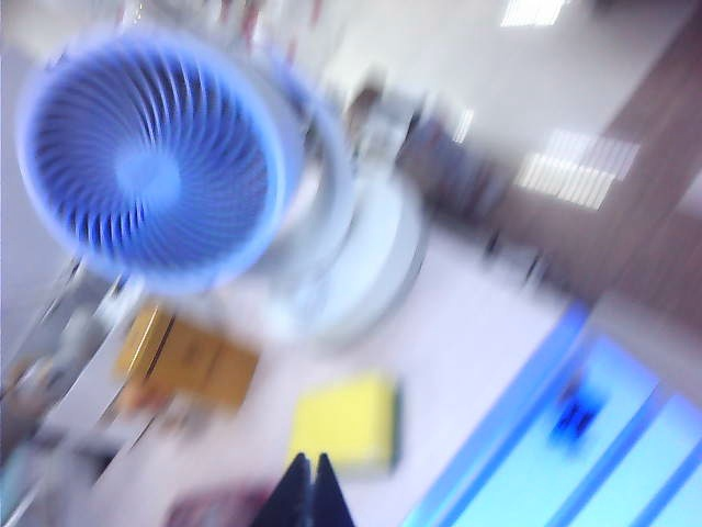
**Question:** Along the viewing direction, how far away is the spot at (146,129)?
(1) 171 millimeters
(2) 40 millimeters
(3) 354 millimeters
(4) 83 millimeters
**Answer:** 3

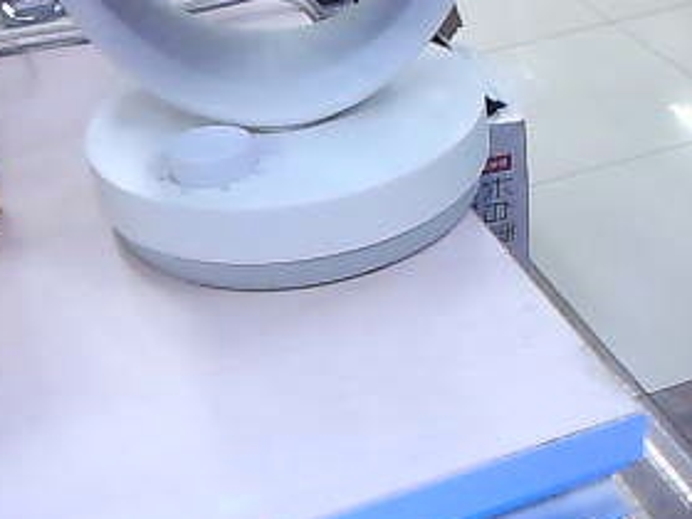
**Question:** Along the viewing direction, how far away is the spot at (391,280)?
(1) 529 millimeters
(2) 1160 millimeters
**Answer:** 1

